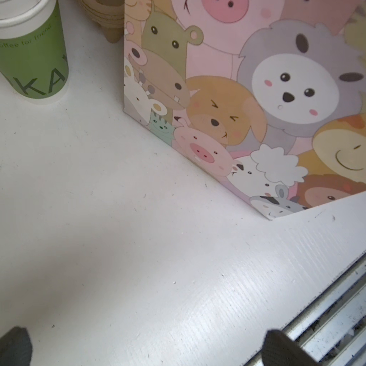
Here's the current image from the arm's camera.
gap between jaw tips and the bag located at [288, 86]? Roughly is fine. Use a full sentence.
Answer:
The bag located at [288, 86] lies roughly 0.15 metres from the fingertips.
